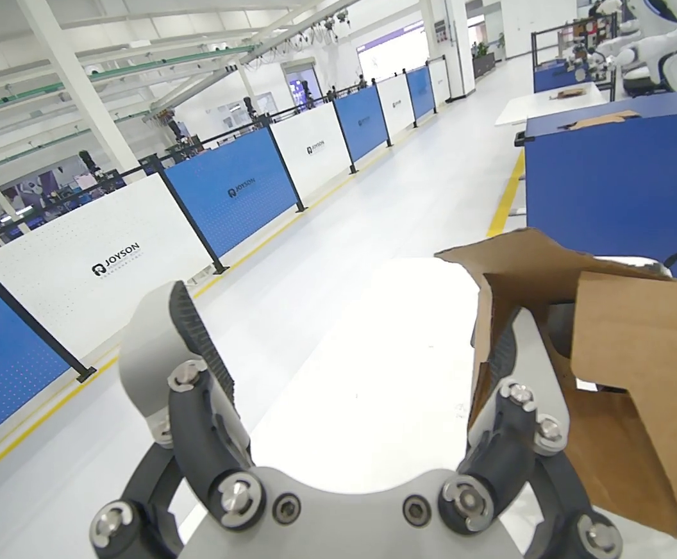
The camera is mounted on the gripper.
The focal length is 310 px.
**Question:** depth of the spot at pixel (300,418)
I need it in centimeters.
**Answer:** That's 50.3 centimeters.

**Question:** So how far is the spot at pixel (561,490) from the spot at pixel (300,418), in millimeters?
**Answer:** My estimate is 487 millimeters.

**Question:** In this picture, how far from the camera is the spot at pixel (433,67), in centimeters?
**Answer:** Its depth is about 584.4 centimeters.

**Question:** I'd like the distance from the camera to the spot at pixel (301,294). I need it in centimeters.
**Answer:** Approximately 224.5 centimeters.

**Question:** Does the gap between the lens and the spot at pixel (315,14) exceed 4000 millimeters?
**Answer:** Yes.

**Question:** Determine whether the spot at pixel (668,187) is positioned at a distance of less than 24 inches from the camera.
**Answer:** No.

